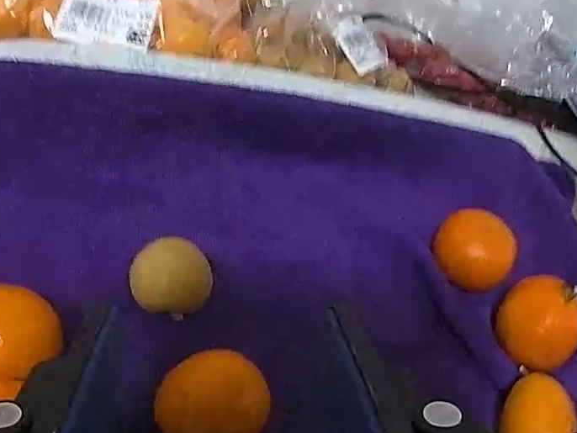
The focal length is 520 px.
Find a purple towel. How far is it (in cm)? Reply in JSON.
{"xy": [230, 155], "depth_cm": 24.0}
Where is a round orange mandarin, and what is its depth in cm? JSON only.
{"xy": [211, 404], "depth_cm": 12.9}
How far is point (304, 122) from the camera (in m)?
0.246
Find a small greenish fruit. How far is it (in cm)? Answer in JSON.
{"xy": [172, 276], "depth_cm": 16.4}
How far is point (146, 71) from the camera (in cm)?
22.6
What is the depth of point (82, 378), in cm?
8.7
